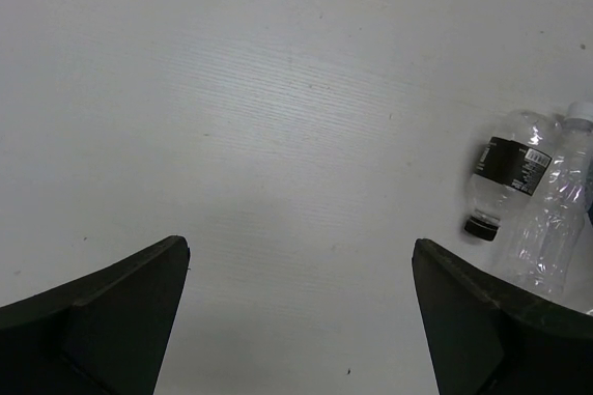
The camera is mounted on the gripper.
I'm curious how wide the bottle at pixel (514,160) is. Answer in m. Round it. Answer: The real width of the bottle at pixel (514,160) is roughly 0.06 metres.
The bottle at pixel (514,160), length end to end? Answer in m. Round it. Answer: The longest visible dimension of the bottle at pixel (514,160) is 0.14 metres.
